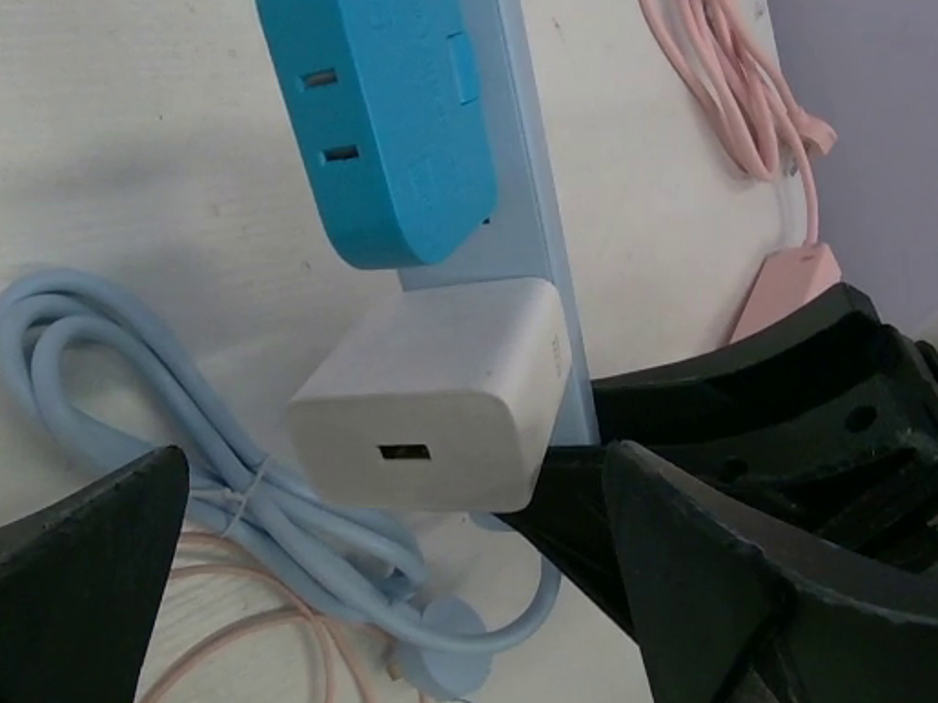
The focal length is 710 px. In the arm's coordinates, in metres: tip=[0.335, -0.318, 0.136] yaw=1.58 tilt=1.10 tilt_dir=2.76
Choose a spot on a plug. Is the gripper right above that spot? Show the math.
Plug: pixel (430, 407)
Going straight down, the gripper lands at: (396, 456)
Offset right in the picture ≈ 0.000 m
Offset up in the picture ≈ 0.010 m
Picture right, in the arm's axes = (cos(yaw), sin(yaw)) = (cos(1.58), sin(1.58)) = (-0.009, 1.000)
Picture up, in the arm's axes = (-sin(yaw), cos(yaw)) = (-1.000, -0.009)
Move = offset right · picture right + offset up · picture up = 0.000 · (-0.009, 1.000) + 0.010 · (-1.000, -0.009) = (-0.010, 0.000) m
New position = tip + move = (0.335, -0.318) + (-0.010, 0.000) = (0.325, -0.318) m
Distance to move = √((-0.010)² + 0.000²) = 0.010 m
Lined up (within 0.02 m)? 0.010 < 0.02, so yes
